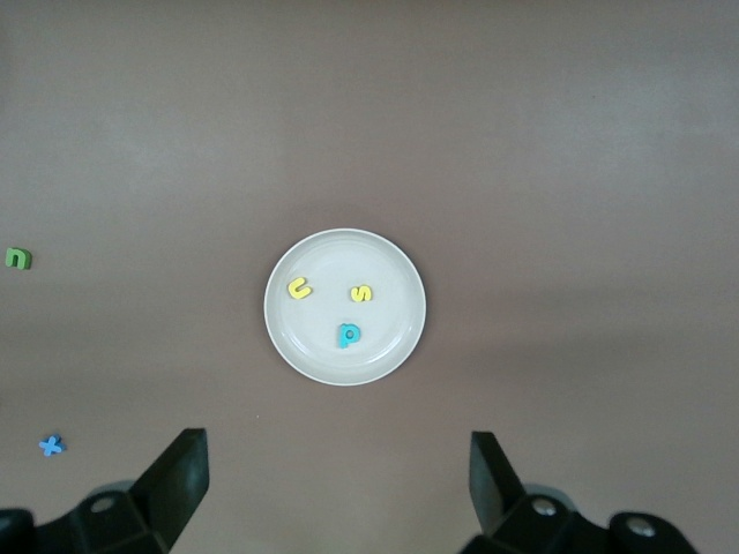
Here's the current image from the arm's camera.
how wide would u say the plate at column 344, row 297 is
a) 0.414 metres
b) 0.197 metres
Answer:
b) 0.197 metres
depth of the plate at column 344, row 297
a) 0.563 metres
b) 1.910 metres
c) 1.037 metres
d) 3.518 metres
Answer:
a) 0.563 metres
